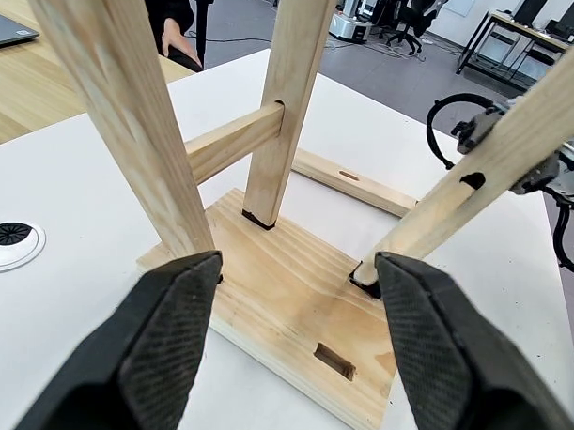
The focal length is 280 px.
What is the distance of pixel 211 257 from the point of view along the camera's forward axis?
0.304ft

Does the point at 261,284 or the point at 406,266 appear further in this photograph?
the point at 261,284

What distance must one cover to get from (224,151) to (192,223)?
0.052 meters

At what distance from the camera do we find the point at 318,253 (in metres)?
0.292

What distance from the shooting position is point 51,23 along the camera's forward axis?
3.64 inches

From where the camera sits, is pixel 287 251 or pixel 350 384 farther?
pixel 287 251

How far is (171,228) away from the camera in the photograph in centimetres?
15.8

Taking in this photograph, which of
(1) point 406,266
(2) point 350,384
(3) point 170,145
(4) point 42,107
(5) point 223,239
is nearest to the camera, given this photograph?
(1) point 406,266

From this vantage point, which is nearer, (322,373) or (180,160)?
(180,160)

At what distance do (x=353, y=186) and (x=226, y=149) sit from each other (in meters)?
0.253

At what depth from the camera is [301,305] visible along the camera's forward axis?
0.802ft

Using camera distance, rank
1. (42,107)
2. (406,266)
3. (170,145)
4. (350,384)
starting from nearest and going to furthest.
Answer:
(406,266)
(170,145)
(350,384)
(42,107)

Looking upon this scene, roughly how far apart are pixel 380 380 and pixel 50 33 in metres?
0.265

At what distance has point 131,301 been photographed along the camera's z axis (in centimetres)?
6.2

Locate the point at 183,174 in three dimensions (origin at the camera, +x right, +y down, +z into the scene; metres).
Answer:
(-0.049, -0.019, 0.138)

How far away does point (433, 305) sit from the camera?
6.2 centimetres

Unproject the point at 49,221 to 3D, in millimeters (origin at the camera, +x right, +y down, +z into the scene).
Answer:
(-229, 6, 280)

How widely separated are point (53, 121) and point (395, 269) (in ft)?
1.603

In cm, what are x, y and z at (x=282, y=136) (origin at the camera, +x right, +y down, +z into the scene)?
(-0.4, -6.3, 23.4)

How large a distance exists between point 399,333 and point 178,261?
67 mm

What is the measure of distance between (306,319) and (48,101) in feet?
1.556

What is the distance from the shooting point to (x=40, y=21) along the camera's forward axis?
95mm

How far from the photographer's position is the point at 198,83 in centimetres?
53.5
